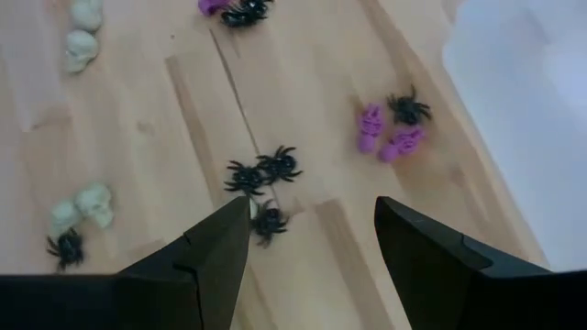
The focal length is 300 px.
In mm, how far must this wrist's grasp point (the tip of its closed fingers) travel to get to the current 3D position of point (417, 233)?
38

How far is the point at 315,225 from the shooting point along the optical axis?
0.211 metres

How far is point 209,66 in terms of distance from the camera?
23.6 centimetres

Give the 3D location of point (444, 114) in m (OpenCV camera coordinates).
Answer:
(0.110, -0.036, 0.215)

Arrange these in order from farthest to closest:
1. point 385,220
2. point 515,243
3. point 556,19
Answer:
point 556,19, point 515,243, point 385,220

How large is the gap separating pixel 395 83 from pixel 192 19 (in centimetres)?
17.1

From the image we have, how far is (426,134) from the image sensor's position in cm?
21.4

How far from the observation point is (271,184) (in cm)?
21.7

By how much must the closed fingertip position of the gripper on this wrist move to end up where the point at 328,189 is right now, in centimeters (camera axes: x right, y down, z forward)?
(1.6, 0.0, 10.5)

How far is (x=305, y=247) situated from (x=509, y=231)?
13.8 centimetres

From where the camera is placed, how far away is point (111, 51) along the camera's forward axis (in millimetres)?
246

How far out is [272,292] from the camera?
0.675 feet

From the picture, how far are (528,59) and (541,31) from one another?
0.024m

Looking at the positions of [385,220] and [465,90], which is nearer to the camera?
[385,220]

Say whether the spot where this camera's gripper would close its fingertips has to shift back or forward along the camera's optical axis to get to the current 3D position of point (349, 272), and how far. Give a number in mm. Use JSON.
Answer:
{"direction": "forward", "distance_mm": 95}

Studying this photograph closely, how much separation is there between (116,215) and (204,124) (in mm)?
95

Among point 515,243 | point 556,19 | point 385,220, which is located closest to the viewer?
point 385,220

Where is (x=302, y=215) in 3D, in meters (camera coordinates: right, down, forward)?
(0.007, 0.037, 0.212)

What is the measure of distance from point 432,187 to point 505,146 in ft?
0.193

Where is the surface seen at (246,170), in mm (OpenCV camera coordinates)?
(-33, 5, 219)

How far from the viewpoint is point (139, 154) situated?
0.753ft

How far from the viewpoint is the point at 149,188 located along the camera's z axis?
0.737ft

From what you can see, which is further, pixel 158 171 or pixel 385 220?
pixel 158 171

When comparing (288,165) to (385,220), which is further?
(288,165)

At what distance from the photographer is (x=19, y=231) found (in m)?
0.227

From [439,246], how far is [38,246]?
10.92 inches

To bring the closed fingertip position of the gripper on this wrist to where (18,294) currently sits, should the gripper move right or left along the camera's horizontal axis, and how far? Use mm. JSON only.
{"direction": "left", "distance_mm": 42}
